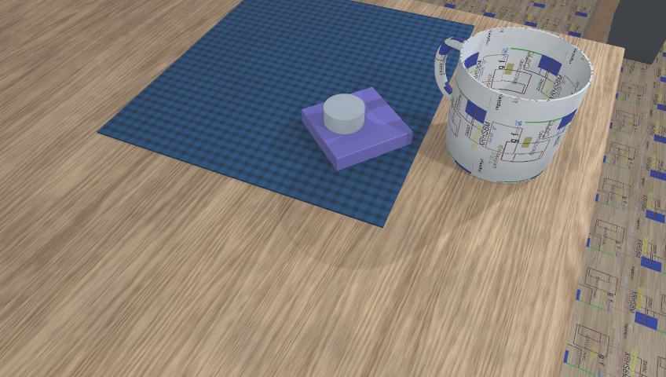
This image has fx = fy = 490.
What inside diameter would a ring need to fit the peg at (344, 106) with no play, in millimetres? 37
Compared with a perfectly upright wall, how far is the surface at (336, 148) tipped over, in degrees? 90
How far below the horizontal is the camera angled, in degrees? 49
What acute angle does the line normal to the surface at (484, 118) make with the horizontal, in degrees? 1
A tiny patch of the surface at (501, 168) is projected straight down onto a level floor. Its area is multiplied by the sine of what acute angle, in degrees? 4
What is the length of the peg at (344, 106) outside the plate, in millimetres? 16
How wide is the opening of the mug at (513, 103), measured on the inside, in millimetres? 96
